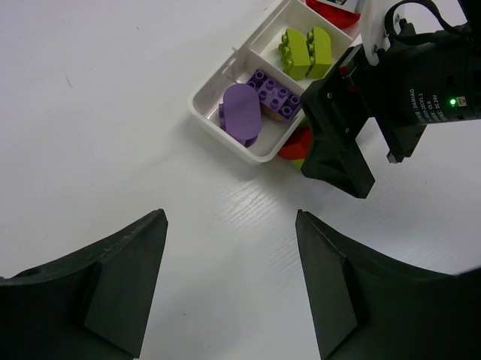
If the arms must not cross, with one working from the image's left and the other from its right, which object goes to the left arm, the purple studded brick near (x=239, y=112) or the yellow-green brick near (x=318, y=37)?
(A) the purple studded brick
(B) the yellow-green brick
A
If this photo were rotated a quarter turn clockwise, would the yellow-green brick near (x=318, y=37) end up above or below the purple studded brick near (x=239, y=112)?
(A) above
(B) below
B
